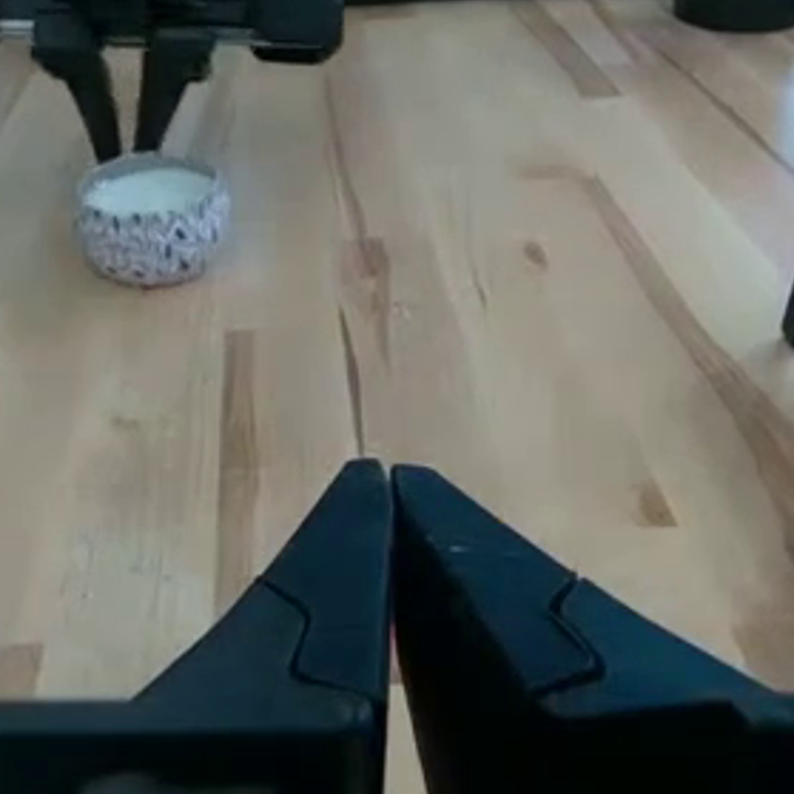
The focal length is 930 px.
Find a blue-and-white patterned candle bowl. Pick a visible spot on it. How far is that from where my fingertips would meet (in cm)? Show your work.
Where the fingertips would meet: pixel (407, 512), depth ≈ 10.9 cm
Blue-and-white patterned candle bowl: pixel (155, 214), depth ≈ 36.0 cm
Forward = object depth − fingertip depth = 36.0 − 10.9 = 25.1 cm
Right of the fingertips ≈ -7.3 cm
Down from the fingertips ≈ -7.2 cm
Straight-line distance = √(forward² + right² + down²) = √(25.1² + (-7.3)² + (-7.2)²) = 27.1 cm
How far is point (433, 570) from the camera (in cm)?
8.1
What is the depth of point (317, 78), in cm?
56.4
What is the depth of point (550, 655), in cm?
6.3
